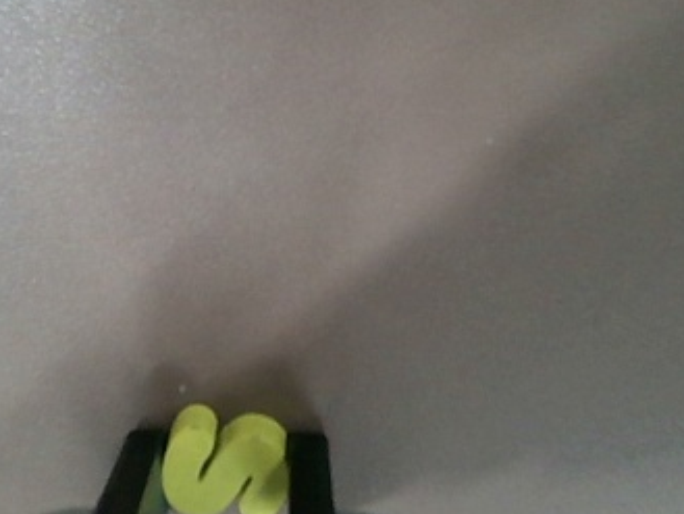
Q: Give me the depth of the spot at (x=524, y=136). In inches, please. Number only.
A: 5.5
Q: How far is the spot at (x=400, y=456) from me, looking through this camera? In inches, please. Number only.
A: 6.4
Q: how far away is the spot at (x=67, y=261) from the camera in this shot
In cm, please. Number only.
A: 14.6
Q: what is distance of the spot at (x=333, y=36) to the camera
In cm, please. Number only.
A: 13.3
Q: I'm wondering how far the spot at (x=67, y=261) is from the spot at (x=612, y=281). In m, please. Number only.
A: 0.099
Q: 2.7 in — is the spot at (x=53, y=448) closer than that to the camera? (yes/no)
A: No
